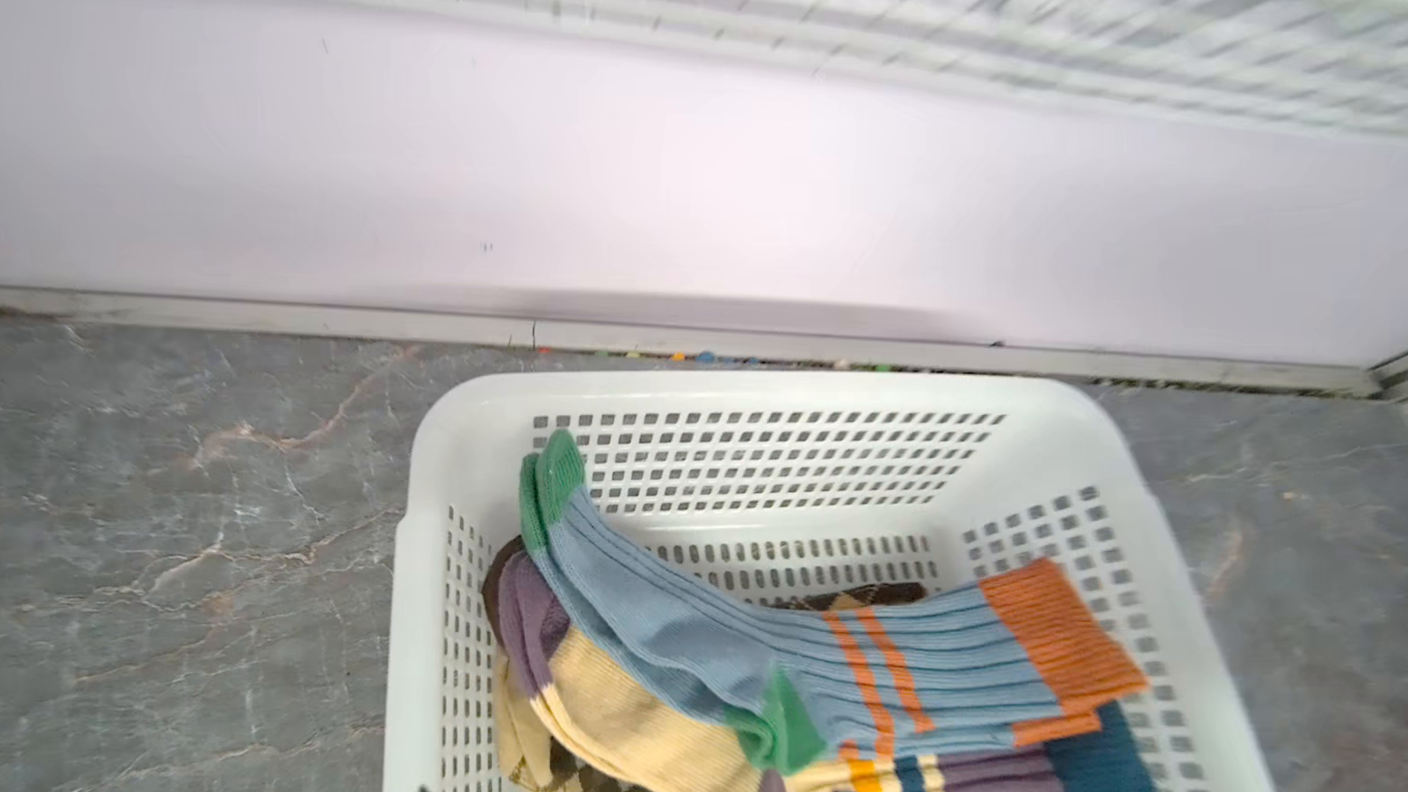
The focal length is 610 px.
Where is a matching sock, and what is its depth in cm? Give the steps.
Pixel: (990, 665)
Edges: (536, 564), (1093, 715)
Span in the image = √((1093 - 536)² + (715 - 564)²) = 577 px
Physical span ≈ 27.4 cm
Distance from the camera = focal length · physical span / span in the image = 610 · 27.4 / 577 = 29.0 cm
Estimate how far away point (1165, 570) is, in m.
0.29
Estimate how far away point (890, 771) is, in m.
0.29
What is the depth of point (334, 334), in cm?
38.5
